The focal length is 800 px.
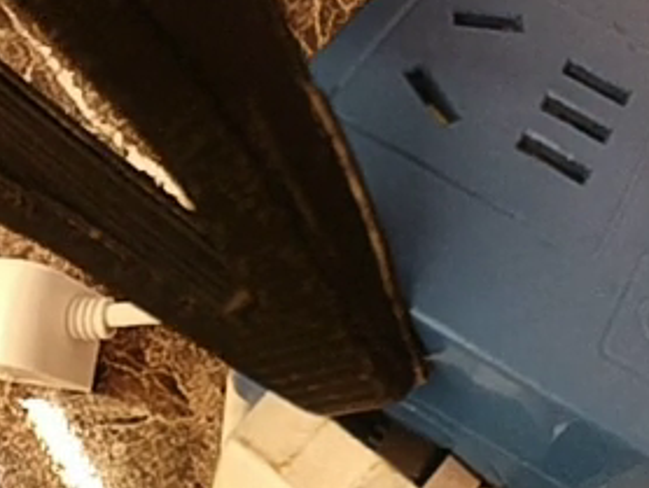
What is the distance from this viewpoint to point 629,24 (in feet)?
0.284

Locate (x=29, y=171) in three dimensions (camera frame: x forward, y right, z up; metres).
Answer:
(0.071, -0.028, 0.006)

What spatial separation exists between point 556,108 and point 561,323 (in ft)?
0.082

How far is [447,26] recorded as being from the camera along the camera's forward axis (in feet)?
0.276

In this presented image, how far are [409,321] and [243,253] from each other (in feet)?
0.052

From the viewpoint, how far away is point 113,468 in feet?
0.789

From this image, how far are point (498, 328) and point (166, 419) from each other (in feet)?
0.630

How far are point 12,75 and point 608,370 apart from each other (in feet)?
0.206

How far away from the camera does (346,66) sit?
0.081 meters

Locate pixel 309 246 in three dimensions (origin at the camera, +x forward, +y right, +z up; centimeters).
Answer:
(6.1, -0.1, 0.0)

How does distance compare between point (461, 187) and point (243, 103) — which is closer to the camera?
point (243, 103)

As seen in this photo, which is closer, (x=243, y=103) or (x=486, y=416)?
(x=243, y=103)

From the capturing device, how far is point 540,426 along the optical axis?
69mm

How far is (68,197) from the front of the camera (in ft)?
0.235

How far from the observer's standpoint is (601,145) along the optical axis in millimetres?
78

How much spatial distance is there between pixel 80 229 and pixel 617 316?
0.050 m

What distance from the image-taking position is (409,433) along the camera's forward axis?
0.084 metres

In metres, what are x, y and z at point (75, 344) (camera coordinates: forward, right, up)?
(0.235, -0.075, -0.031)

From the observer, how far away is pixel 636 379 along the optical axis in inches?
2.59

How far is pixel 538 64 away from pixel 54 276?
0.175 m

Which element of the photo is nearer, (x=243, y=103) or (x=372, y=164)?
(x=243, y=103)
